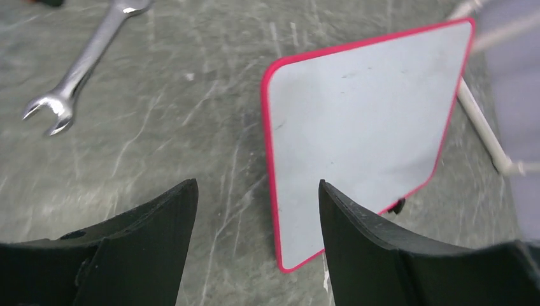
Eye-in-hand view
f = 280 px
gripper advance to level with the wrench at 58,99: 6.1 inches
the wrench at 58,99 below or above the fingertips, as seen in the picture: Above
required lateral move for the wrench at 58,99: Left
